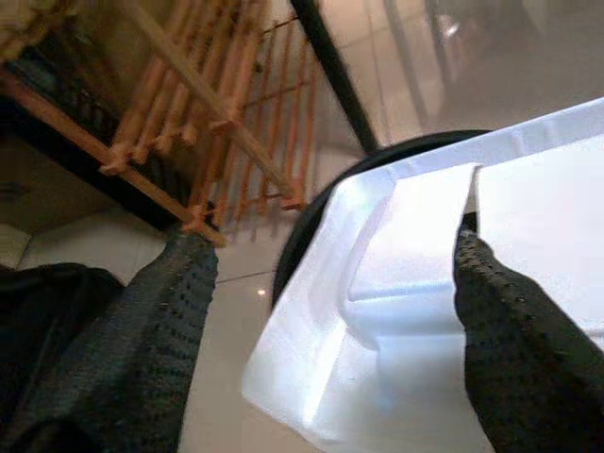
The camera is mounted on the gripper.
How far off is point (522, 296) from whoever took this picture?
[A] 1.8 inches
[B] 4.4 inches
[C] 2.8 inches
[C]
How much farther than point (205, 97) is point (70, 297) from the camera?
[A] 3.4 inches
[B] 6.0 inches
[C] 18.1 inches
[D] 10.4 inches
[A]
how far away is point (231, 168) from the camera in this shot
[A] 10.9 inches
[B] 18.1 inches
[C] 29.9 inches
[D] 49.6 inches
[C]
Where along the depth axis is point (512, 440), counting from the camera?
[A] 10.3 inches
[B] 2.7 inches
[C] 5.3 inches
[D] 1.4 inches
[B]
How far is point (113, 312) from where the picture was taken?
[A] 0.6 inches
[B] 2.6 inches
[C] 0.3 inches
[D] 1.2 inches
[B]
Checking: how far is point (183, 105) from my camera right now?
[A] 82.6 inches
[B] 20.4 inches
[C] 32.6 inches
[D] 51.9 inches
[B]
If I drew a straight line from point (522, 296) to point (183, 105), how long would it be?
[A] 37.4 inches
[B] 67.9 inches
[C] 20.6 inches
[C]
What's the length of the vector from point (231, 168) to point (512, 440)?
[A] 6.9 inches
[B] 14.1 inches
[C] 28.7 inches
[C]
